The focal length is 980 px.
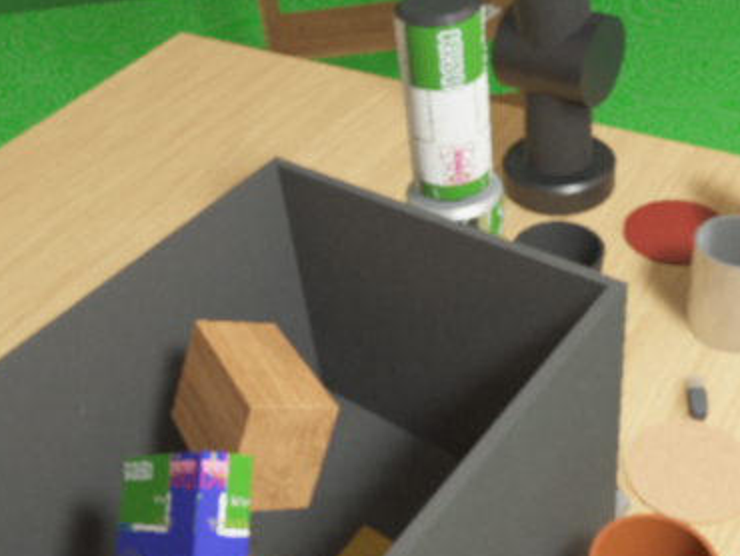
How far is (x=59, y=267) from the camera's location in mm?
965

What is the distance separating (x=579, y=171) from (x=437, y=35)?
0.398m

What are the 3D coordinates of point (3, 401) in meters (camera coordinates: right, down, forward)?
(-0.202, 0.067, 0.542)

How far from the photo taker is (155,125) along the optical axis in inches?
45.64

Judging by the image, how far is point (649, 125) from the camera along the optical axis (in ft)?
8.171

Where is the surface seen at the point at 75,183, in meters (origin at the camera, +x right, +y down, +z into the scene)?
(-0.328, -0.106, 1.081)

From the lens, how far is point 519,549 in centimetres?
52.5

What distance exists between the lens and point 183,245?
2.009ft

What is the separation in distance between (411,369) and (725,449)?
229 millimetres

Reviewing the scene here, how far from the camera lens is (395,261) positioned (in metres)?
0.635

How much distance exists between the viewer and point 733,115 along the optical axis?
2.481 meters

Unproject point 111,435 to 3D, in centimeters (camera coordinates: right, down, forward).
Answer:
(-16.2, 9.8, 62.0)

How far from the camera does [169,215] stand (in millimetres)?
1012

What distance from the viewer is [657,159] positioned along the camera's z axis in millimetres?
987
